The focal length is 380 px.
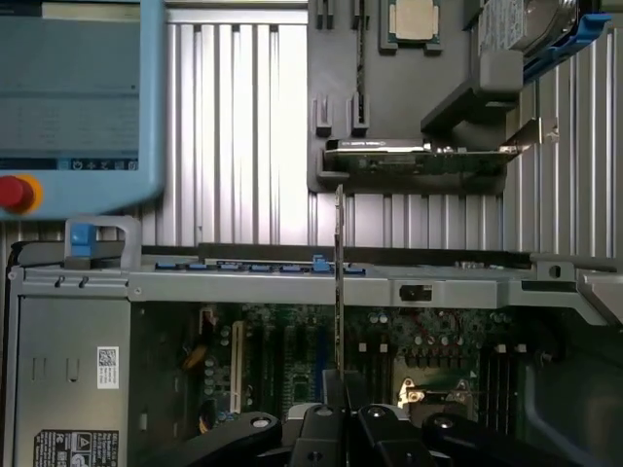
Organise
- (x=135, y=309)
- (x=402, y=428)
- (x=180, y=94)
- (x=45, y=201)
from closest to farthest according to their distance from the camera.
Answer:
(x=402, y=428)
(x=135, y=309)
(x=45, y=201)
(x=180, y=94)

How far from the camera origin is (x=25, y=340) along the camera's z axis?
0.749ft

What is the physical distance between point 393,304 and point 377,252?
160mm

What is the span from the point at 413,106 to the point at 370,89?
4.8 cm

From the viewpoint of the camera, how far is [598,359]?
0.291 meters

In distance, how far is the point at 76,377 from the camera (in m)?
0.229

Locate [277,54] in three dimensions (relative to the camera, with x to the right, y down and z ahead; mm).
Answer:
(-35, -193, 403)

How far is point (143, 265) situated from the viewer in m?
0.267

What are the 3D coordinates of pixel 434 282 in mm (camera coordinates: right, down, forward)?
(75, 27, 231)

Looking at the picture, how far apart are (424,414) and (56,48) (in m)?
0.508

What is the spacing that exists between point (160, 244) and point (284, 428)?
1.073 ft

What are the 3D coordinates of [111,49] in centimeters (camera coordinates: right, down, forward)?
(-19.2, -18.2, 36.5)

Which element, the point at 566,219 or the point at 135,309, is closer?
the point at 135,309

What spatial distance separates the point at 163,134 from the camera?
371mm

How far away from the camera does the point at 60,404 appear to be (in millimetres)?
229

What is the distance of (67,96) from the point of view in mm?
363

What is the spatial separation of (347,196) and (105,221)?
0.758 ft

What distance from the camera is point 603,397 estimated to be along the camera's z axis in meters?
0.286

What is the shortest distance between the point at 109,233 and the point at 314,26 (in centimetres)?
30.2

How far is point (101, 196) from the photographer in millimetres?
356

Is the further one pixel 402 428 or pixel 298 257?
pixel 298 257

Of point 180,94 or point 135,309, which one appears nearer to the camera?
point 135,309

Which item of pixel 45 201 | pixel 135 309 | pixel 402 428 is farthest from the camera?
pixel 45 201
